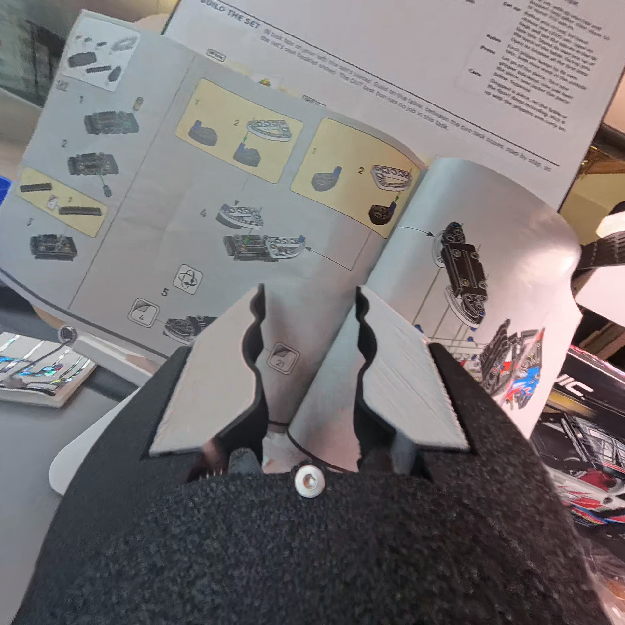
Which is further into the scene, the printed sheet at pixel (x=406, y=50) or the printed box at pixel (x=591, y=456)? The printed box.
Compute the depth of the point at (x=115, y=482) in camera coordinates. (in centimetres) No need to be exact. Roughly 5 centimetres from the viewpoint.
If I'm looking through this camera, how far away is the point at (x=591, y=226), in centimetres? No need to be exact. 279 centimetres from the camera.
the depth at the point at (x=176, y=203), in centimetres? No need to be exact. Roughly 17 centimetres.
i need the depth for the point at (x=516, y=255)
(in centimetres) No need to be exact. It's 15 centimetres away.
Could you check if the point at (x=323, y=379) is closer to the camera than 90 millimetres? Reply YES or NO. NO
